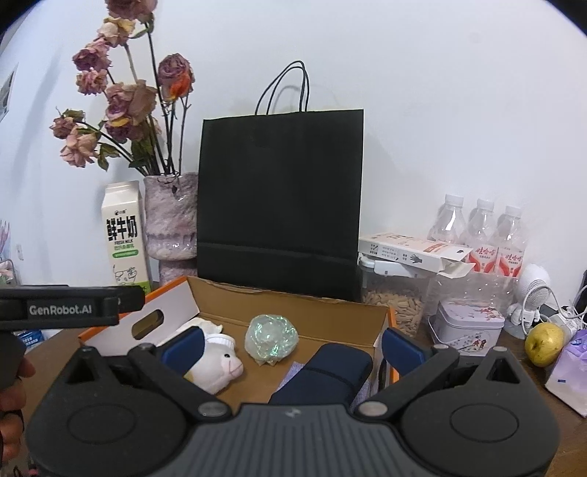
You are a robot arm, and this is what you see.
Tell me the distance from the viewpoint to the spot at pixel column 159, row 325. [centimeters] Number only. 35.3
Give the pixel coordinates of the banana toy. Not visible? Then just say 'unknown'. unknown
